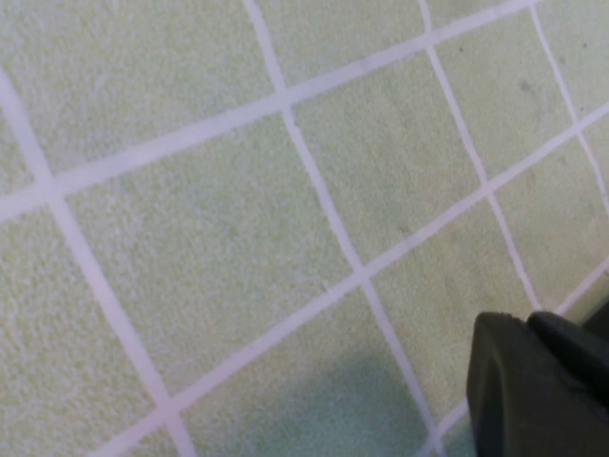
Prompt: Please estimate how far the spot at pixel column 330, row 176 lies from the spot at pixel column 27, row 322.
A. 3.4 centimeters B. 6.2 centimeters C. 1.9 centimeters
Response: B

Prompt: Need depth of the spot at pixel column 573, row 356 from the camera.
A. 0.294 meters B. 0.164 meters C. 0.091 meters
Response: C

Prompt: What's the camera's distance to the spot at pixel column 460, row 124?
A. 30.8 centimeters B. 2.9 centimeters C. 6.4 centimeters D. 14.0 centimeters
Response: D

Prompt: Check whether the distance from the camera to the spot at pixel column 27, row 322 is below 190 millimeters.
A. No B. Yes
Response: B

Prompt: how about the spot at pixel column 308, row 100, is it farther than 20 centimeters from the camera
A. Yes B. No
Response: B

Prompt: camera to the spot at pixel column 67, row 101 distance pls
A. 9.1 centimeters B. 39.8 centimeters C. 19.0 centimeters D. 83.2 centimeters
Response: A

